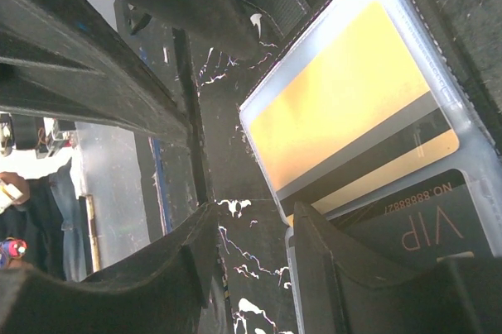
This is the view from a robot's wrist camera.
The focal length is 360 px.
Input: The black card at <418, 226> within 3 inches of the fingers' ends? (yes/no)
Output: Yes
